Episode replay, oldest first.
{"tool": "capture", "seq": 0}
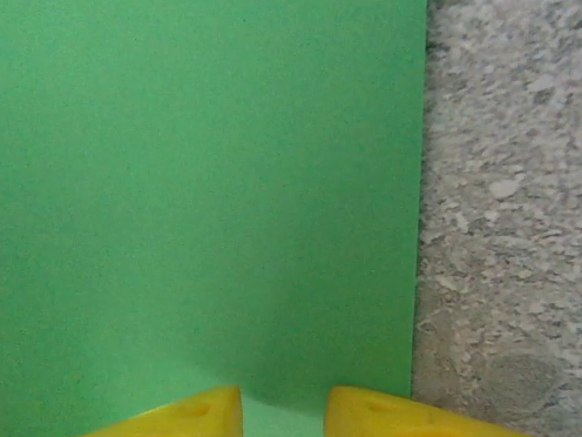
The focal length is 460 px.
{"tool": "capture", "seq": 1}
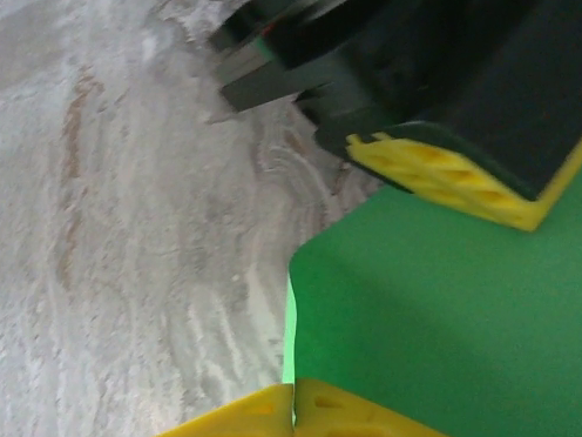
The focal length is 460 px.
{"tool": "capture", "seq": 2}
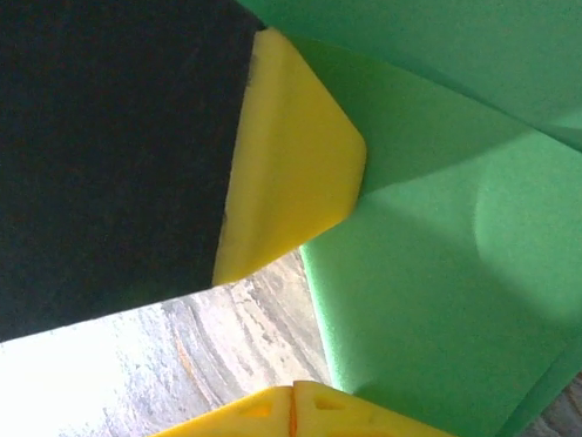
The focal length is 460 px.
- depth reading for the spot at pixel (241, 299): 12 cm
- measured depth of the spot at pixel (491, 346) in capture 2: 8 cm
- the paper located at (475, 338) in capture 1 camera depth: 13 cm
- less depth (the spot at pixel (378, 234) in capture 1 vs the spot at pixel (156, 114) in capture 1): The spot at pixel (378, 234) in capture 1
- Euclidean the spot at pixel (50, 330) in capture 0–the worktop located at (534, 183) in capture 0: 12 cm
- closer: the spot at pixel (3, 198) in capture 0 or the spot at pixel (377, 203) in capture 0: The spot at pixel (377, 203) in capture 0
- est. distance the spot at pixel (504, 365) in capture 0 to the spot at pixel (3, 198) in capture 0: 12 cm
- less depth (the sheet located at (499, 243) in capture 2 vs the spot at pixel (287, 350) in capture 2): The sheet located at (499, 243) in capture 2
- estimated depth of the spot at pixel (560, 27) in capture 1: 10 cm
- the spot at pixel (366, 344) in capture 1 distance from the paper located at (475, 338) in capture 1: 3 cm
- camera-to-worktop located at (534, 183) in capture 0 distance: 7 cm
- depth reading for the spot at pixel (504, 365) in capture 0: 7 cm
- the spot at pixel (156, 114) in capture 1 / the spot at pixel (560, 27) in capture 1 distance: 16 cm
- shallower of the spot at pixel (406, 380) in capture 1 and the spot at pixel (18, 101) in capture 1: The spot at pixel (406, 380) in capture 1
